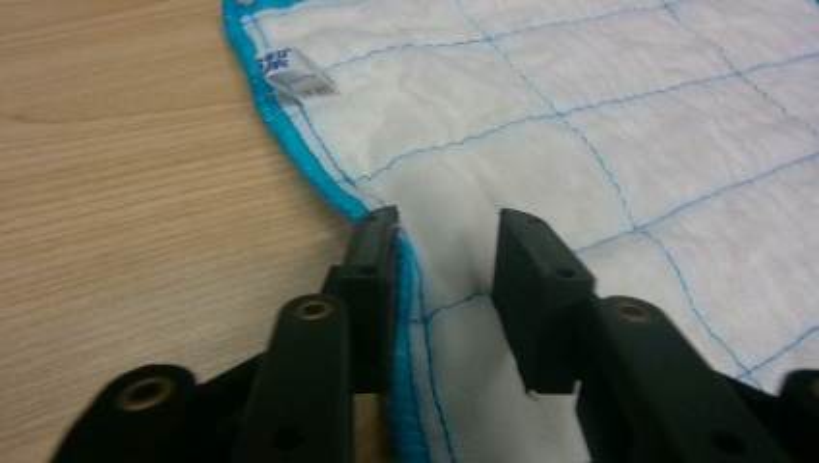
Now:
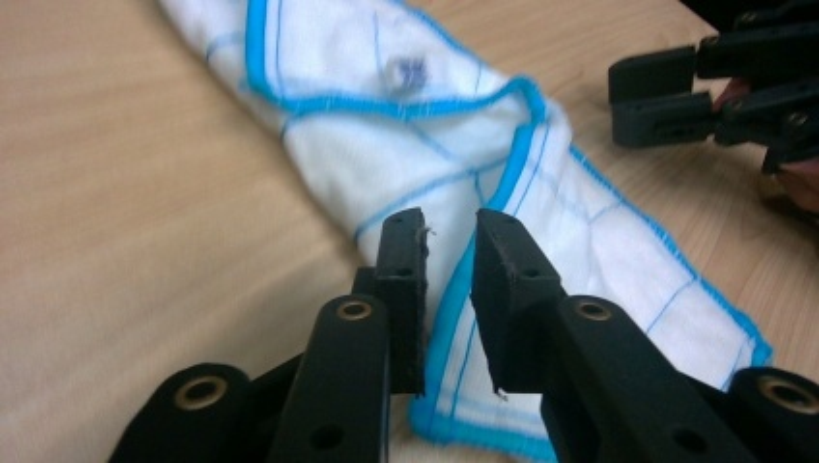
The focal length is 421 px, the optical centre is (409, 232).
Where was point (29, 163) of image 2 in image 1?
[469, 112]
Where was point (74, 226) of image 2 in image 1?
[509, 168]
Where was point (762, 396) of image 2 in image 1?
on the gripper
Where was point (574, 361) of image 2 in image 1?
on the gripper
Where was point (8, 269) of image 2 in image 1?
[471, 195]
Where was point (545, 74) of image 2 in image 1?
out of view
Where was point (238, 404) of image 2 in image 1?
on the gripper
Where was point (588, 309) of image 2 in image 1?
on the gripper
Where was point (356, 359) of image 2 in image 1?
on the gripper
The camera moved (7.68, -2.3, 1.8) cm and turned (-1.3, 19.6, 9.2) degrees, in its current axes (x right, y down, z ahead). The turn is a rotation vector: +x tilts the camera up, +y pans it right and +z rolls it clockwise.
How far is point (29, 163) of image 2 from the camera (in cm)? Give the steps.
In image 1: (469, 112)
Lens distortion: small
With the camera's turn undone = (469, 112) rotated by (1.3, -19.6, -9.2) degrees = (302, 103)
Parallax in x = 302 − 29 = 273 px
Pixels from centre = 302 − 409 = -107 px
Depth = (focal length × move right − pixels from centre × move ahead) / parallax = (421 × 7.68 − (-107) × 1.8) / 273 = (3233.28 − (-192.6)) / 273 = 3425.88 / 273 = 12.5 cm
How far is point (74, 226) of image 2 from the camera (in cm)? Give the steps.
In image 1: (509, 168)
Lens distortion: small
With the camera's turn undone = (509, 168) rotated by (1.3, -19.6, -9.2) degrees = (352, 156)
Parallax in x = 352 − 74 = 278 px
Pixels from centre = 352 − 409 = -57 px
Depth = (focal length × move right − pixels from centre × move ahead) / parallax = (421 × 7.68 − (-57) × 1.8) / 278 = (3233.28 − (-102.6)) / 278 = 3335.88 / 278 = 12.0 cm
